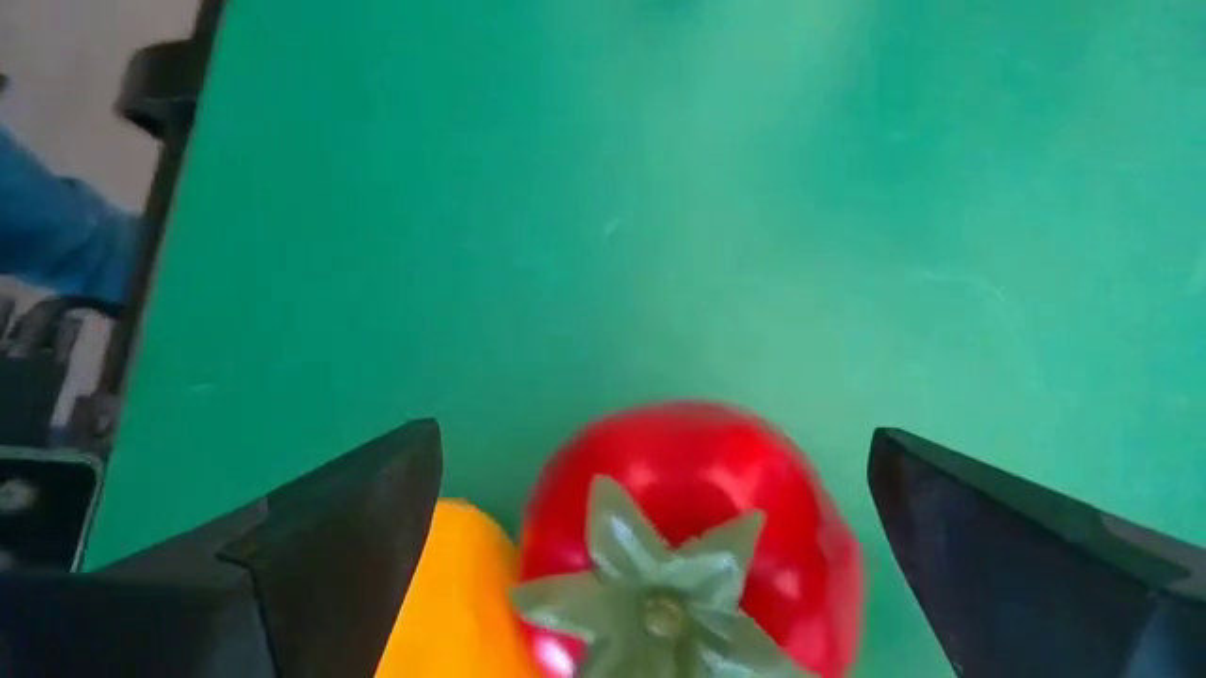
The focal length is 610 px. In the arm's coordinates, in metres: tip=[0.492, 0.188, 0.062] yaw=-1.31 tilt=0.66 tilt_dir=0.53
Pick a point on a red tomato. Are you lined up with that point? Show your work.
Red tomato: at (705, 464)
Where the gripper would land if lowered vertically: (662, 448)
Offset right in the image: about 0.008 m
Offset up in the image: about -0.003 m
Image right, in the arm's axes = (cos(yaw), sin(yaw)) = (cos(-1.31), sin(-1.31)) = (0.258, -0.966)
Image up, in the arm's axes = (-sin(yaw), cos(yaw)) = (0.966, 0.258)
Move = offset right * image right + offset up * image up = 0.008 * (0.258, -0.966) + (-0.003) * (0.966, 0.258) = (-0.001, -0.009) m
New position = tip + move = (0.492, 0.188) + (-0.001, -0.009) = (0.491, 0.179) m
Distance to move = sqrt((-0.001)^2 + (-0.009)^2) = 0.009 m
Lined up (within 0.02 m)? 0.009 < 0.02, so yes
